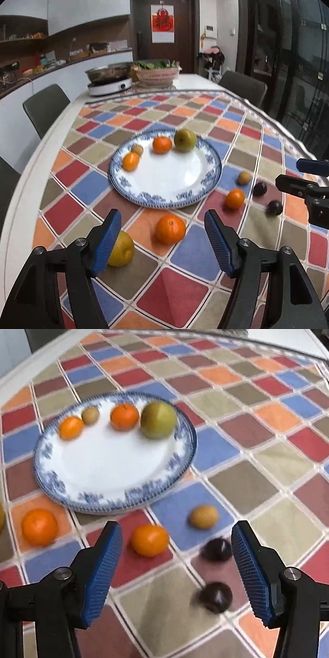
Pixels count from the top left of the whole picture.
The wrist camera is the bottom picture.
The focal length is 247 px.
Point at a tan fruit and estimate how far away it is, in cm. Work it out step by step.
Pixel: (202, 516)
Endpoints: (188, 517), (218, 517)
Span in pixels = 218 − 188 = 30 px
Actual span ≈ 3.0 cm
Distance = focal length × actual span ÷ span in pixels = 247 × 3.0 ÷ 30 = 24.7 cm
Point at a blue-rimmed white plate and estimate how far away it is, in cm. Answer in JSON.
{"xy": [110, 465], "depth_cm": 29.4}
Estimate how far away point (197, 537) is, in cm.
23.8
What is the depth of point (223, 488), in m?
0.280
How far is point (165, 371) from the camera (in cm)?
46.7
